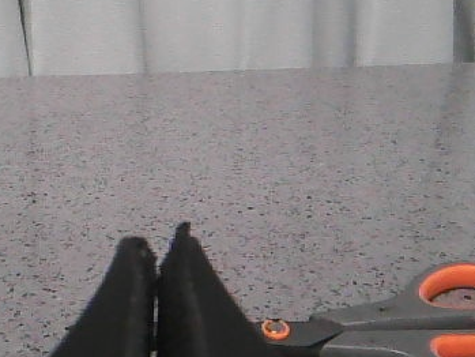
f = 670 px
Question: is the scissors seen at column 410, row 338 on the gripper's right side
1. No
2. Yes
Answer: 2. Yes

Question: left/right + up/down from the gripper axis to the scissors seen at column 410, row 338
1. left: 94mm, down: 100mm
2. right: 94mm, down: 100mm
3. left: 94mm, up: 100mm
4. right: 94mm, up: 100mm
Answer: 2. right: 94mm, down: 100mm

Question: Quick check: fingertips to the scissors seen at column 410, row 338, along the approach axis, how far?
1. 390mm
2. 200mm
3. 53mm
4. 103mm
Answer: 4. 103mm

